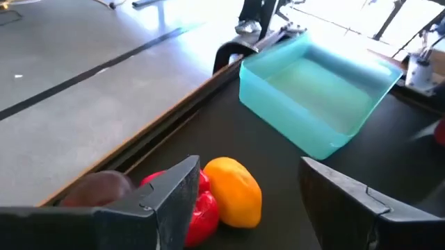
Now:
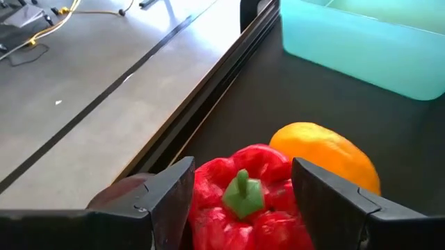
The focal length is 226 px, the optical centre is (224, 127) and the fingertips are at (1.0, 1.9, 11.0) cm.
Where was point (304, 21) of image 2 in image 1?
[252, 85]
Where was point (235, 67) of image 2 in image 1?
[199, 103]
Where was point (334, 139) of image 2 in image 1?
[241, 173]
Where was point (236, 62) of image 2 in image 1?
[201, 99]
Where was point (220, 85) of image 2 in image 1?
[184, 114]
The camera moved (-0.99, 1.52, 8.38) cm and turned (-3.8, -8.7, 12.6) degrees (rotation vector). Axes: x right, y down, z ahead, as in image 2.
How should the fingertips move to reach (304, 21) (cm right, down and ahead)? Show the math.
In image 1: (252, 85)
Lens distortion: small
Without the rotation = (252, 85) rotated by (3.8, 8.7, -12.6) degrees = (276, 59)
Shift in y = 59 − 21 = 38 px
Pixels from centre = 59 − 127 = -68 px
Depth = (focal length × move down − pixels from centre × move ahead) ÷ shift = (226 × 1.52 − (-68) × 8.38) ÷ 38 = (343.52 − (-569.84)) ÷ 38 = 913.36 ÷ 38 = 24.0 cm
Right of the camera = (x − centre x) × depth ÷ focal length = (304 − 224) × 24.0 ÷ 226 = 8.5 cm
Down from the camera = (y − centre y) × depth ÷ focal length = (21 − 127) × 24.0 ÷ 226 = -11.3 cm
From the fingertips = (right, down, depth) − fingertips = (8.5, -11.3, 24.0) − (1.0, 1.9, 11.0) = (7.5, -13.2, 13.0) cm
Would the fingertips close on that exact spot? no
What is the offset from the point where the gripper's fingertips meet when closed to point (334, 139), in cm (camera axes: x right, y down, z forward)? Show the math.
In image 1: (241, 173)
Lens distortion: small
Without the rotation = (241, 173) rotated by (3.8, 8.7, -12.6) degrees = (284, 150)
Shift in x = 284 − 334 = -50 px
Pixels from centre = 284 − 224 = 60 px
Depth = (focal length × move right − pixels from centre × move ahead) ÷ shift = (226 × (-0.99) − 60 × 8.38) ÷ (-50) = (-223.74 − 502.8) ÷ (-50) = -726.54 ÷ (-50) = 14.5 cm
Right of the camera = (x − centre x) × depth ÷ focal length = (334 − 224) × 14.5 ÷ 226 = 7.1 cm
Down from the camera = (y − centre y) × depth ÷ focal length = (139 − 127) × 14.5 ÷ 226 = 0.8 cm
From the fingertips = (right, down, depth) − fingertips = (7.1, 0.8, 14.5) − (1.0, 1.9, 11.0) = (6.1, -1.1, 3.5) cm
Would the fingertips close on that exact spot? no
